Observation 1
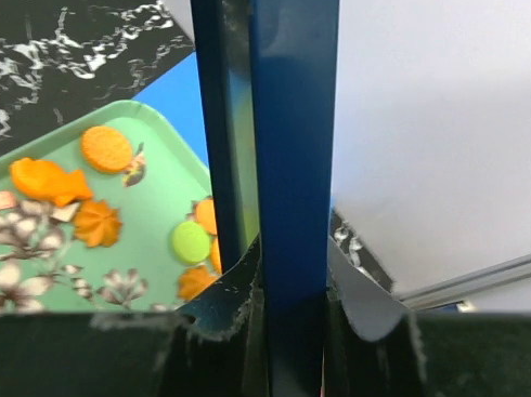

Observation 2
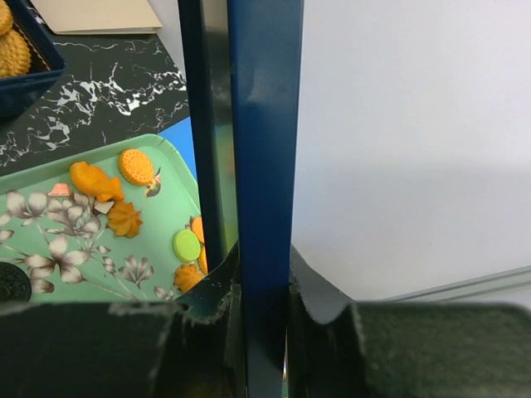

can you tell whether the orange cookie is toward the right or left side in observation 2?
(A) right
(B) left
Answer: B
